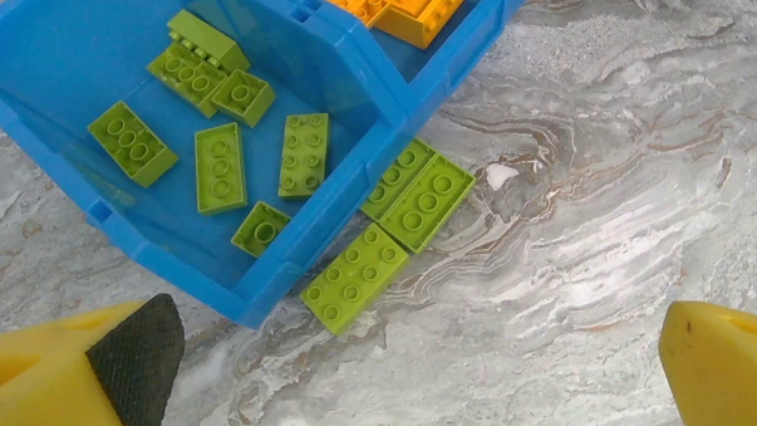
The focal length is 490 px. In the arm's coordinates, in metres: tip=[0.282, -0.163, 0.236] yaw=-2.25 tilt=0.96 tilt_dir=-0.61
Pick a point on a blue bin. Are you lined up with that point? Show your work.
Blue bin: at (82, 30)
Spot straight below the gripper: (456, 388)
Error right in the picture ≈ -0.247 m
Error up in the picture ≈ 0.221 m
Picture right, in the arm's axes = (cos(yaw), sin(yaw)) = (cos(-2.25), sin(-2.25)) = (-0.628, -0.778)
Picture up, in the arm's axes = (-sin(yaw), cos(yaw)) = (0.778, -0.628)
Move = error right × picture right + error up × picture up = -0.247 × (-0.628, -0.778) + 0.221 × (0.778, -0.628) = (0.327, 0.053) m
Goal = tip + move = (0.282, -0.163) + (0.327, 0.053) = (0.609, -0.110) m
Distance to move = √(0.327² + 0.053²) = 0.331 m
Lined up (within 0.02 m)? 0.331 ≥ 0.02, so no
